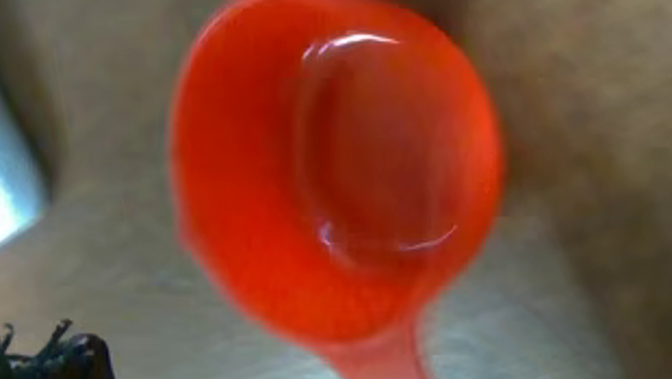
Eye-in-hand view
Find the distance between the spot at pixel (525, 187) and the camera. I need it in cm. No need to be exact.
Close to 13 cm.
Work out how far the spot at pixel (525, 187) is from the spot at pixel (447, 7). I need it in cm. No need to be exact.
That's roughly 4 cm.
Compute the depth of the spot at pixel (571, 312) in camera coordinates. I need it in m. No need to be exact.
Roughly 0.13 m from the viewpoint.
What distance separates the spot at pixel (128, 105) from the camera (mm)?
It's about 188 mm away.
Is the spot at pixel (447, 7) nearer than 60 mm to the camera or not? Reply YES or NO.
NO
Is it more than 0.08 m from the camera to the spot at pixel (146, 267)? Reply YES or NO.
YES
